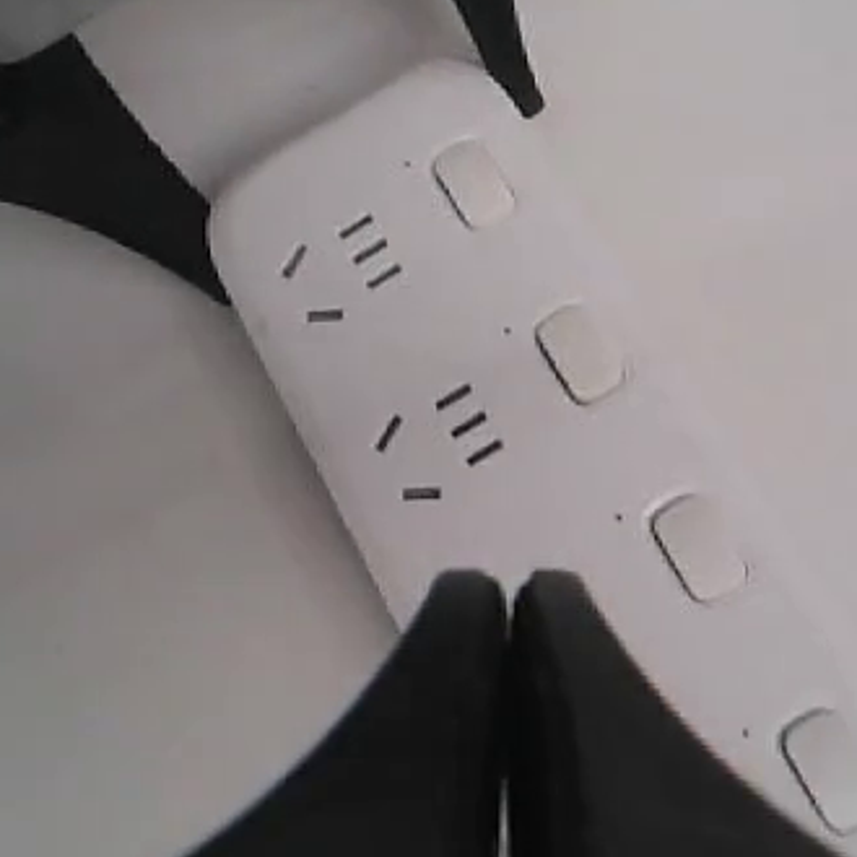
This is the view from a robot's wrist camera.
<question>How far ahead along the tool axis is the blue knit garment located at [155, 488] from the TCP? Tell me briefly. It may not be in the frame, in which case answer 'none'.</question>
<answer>none</answer>
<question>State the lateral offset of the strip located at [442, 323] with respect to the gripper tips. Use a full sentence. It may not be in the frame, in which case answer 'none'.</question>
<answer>With respect to the gripper tips, the lateral displacement of the strip located at [442, 323] is 0.9 cm to the left.</answer>
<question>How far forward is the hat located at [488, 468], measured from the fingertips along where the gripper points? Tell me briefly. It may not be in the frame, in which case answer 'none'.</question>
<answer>none</answer>
